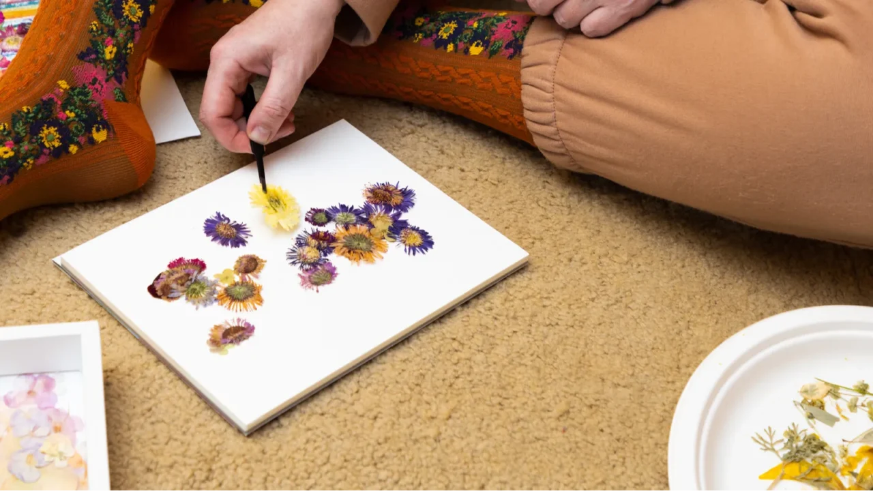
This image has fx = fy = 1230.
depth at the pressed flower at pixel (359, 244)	36.7in
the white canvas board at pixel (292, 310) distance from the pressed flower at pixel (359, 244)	3.2in
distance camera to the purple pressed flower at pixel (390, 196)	38.2in
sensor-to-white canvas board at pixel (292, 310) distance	34.9in
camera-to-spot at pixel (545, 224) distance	38.7in
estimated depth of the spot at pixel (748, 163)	34.9in
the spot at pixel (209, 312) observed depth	34.6in
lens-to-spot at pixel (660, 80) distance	35.8in
